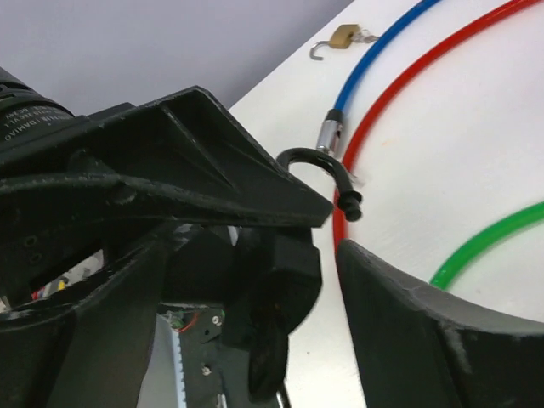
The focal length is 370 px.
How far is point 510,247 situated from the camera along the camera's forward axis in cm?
28.8

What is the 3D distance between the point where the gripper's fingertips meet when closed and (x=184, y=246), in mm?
51

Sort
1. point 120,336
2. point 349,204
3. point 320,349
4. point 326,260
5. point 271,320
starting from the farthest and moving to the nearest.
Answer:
point 326,260 → point 320,349 → point 349,204 → point 271,320 → point 120,336

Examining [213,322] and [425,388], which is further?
[213,322]

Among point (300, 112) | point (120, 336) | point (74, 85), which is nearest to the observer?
point (120, 336)

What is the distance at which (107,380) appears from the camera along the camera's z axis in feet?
0.280

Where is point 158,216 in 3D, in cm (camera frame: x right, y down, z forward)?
(-4.0, 0.4, 12.6)

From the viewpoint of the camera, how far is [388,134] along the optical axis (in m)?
0.409

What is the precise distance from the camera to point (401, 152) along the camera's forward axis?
0.388 metres

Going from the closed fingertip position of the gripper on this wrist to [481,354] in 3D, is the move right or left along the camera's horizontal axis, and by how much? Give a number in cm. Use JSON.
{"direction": "right", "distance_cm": 3.9}

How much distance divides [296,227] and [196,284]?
6.2cm

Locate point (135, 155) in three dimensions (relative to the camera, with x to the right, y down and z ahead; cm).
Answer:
(-5.2, -1.9, 13.7)

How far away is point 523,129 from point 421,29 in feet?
0.660

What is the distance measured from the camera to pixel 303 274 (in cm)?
12.8

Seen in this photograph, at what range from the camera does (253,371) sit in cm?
12.7

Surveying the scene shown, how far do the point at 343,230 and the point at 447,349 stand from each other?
0.317 meters

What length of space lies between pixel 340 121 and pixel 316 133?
4.2 centimetres

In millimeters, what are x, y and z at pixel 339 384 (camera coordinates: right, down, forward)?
(57, 153, 312)

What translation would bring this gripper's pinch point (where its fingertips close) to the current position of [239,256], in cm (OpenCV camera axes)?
(-0.5, 0.5, 0.8)

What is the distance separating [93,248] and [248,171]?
0.078 metres

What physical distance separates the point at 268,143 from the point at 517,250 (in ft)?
1.096

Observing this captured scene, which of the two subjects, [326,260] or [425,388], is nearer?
[425,388]

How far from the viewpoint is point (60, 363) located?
2.55 inches

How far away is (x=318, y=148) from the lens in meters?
0.430

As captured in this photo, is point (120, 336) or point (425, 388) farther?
point (120, 336)

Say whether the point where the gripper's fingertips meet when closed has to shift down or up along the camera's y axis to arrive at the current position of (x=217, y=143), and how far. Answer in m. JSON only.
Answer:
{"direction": "up", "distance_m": 0.044}

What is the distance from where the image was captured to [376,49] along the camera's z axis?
0.476 meters
